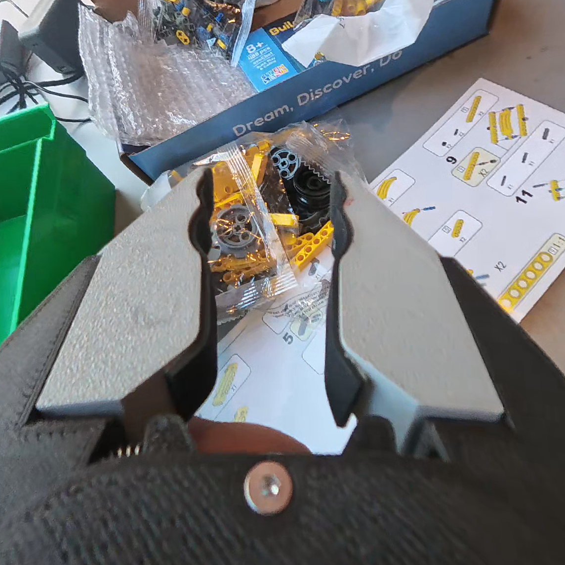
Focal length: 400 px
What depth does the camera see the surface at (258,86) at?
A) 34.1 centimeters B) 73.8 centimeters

A)

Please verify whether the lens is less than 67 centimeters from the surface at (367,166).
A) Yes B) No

A)

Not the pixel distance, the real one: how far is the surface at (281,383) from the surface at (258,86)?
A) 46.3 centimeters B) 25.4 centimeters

B)

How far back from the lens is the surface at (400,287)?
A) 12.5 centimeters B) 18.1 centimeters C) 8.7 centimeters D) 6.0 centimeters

C)

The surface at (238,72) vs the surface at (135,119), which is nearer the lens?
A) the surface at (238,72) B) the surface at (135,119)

B)

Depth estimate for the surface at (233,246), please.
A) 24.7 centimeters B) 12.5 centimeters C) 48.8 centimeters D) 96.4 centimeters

A)

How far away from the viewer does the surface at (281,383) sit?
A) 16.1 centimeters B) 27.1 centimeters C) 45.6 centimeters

B)

